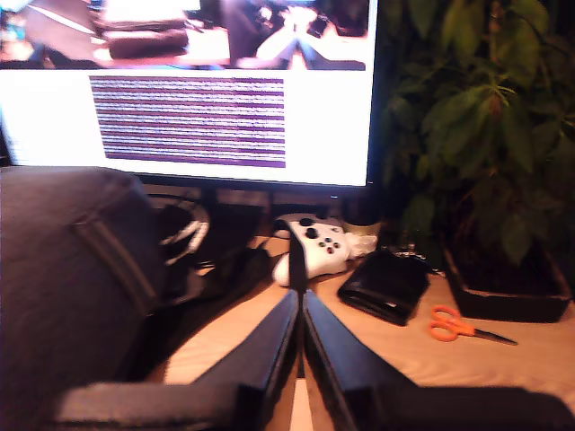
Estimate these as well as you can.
[INFO] the spot at pixel (347, 405) distance to camera (cm): 6.9
[INFO] d_depth(the spot at pixel (11, 118), the spot at pixel (172, 329)) (cm): 10.9
[INFO] measured depth of the spot at pixel (271, 155) (cm): 54.7
